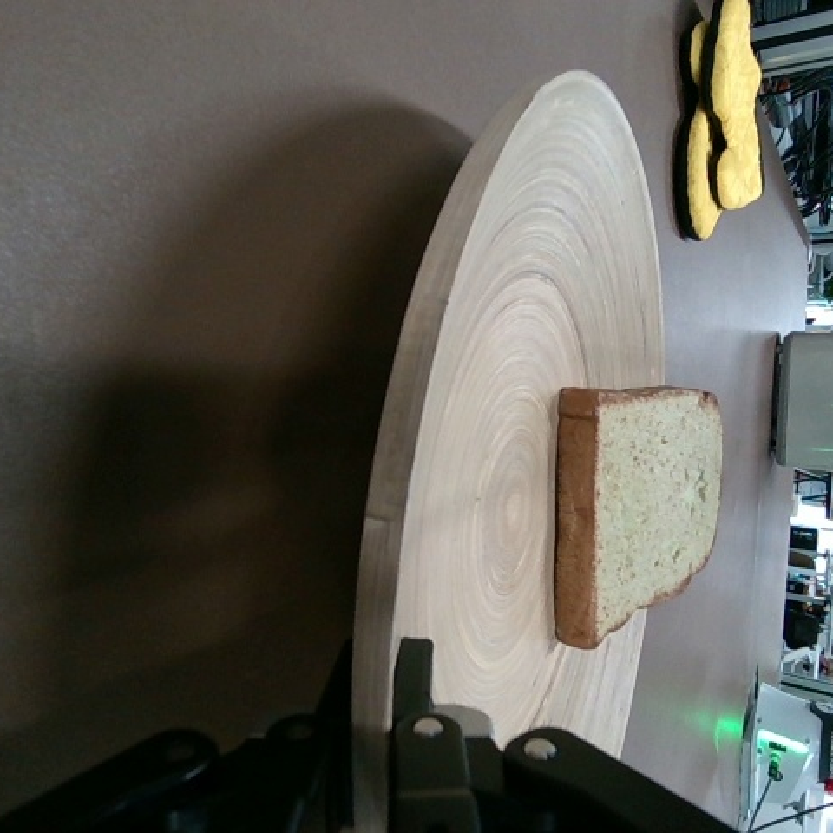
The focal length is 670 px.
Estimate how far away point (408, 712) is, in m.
0.13
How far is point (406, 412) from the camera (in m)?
0.13
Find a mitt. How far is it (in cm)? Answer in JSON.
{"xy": [719, 115], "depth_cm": 52.5}
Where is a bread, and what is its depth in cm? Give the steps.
Location: (646, 502)
Endpoints: (637, 389), (637, 609)
Size in pixels = 609 − 389 = 220 px
Physical size ≈ 10.5 cm
Distance from the camera = focal length × physical size ÷ size in pixels = 670 × 10.5 ÷ 220 = 32.0 cm
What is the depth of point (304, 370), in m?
0.18
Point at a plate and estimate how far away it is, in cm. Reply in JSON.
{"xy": [507, 349], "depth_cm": 24.4}
